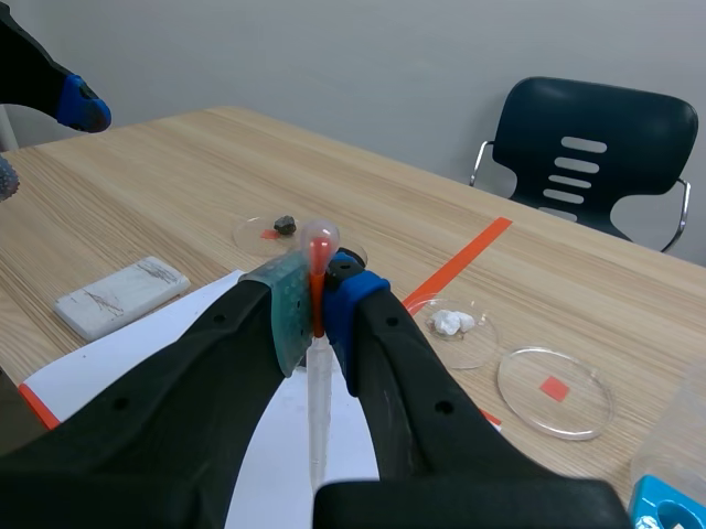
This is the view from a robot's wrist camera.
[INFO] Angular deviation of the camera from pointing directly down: 54°
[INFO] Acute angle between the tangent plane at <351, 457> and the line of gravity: 90°
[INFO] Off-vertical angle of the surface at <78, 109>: 16°
